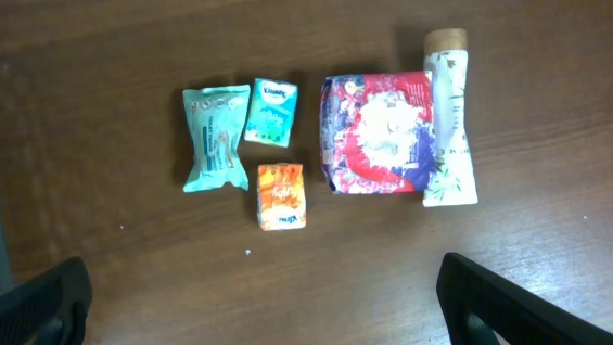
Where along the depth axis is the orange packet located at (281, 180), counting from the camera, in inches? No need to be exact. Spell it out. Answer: Sixteen inches.
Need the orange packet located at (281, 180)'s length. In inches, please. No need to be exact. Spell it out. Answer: Three inches.
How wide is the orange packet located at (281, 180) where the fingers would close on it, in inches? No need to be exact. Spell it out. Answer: Two inches.
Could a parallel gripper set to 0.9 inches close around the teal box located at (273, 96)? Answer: No.
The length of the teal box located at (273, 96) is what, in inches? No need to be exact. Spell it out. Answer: Three inches.
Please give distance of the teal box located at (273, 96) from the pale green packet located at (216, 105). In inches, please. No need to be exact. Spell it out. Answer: Three inches.
